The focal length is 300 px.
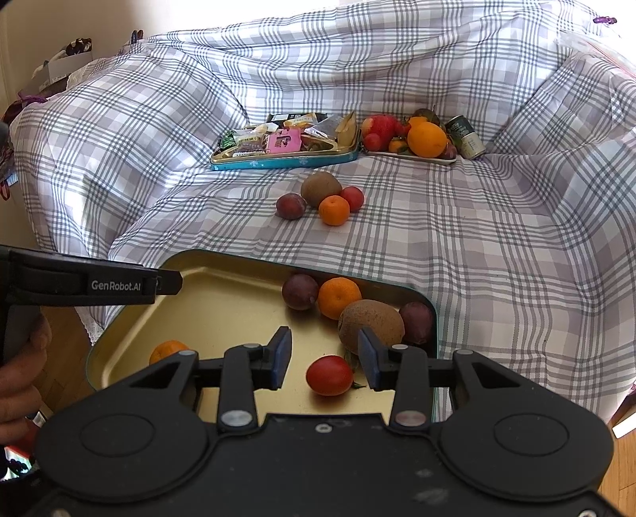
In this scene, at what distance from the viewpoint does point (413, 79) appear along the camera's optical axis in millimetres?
536

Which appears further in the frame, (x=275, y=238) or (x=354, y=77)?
(x=354, y=77)

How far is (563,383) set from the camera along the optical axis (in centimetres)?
22.5

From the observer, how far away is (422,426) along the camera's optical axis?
53mm

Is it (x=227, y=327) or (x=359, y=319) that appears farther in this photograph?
(x=227, y=327)

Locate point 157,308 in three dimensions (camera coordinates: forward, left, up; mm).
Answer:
(311, 202, -55)

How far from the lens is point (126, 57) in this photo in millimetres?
488

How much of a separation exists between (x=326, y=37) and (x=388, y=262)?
20.85 inches

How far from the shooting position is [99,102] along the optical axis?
40.5 cm

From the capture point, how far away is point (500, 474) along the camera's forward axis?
36 mm

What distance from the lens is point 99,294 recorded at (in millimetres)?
106

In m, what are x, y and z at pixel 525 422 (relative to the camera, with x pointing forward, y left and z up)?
(0.047, -0.044, -0.035)

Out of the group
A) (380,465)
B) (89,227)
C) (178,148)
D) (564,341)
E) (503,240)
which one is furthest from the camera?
(178,148)

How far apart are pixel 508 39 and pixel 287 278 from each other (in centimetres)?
59.2

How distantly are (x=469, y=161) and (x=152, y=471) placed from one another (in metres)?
0.629

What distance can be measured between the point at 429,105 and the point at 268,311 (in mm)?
556

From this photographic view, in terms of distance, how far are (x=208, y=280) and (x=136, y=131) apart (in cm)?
37.6

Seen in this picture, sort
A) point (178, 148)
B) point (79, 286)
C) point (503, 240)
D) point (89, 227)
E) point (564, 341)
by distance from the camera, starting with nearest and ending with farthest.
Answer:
point (79, 286) < point (564, 341) < point (503, 240) < point (89, 227) < point (178, 148)

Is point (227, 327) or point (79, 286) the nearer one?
point (79, 286)

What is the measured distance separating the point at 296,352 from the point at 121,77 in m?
0.687

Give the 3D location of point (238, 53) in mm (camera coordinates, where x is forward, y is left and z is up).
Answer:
(582, 218, 521)

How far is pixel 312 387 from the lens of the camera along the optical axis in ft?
0.722

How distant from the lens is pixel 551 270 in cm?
28.5
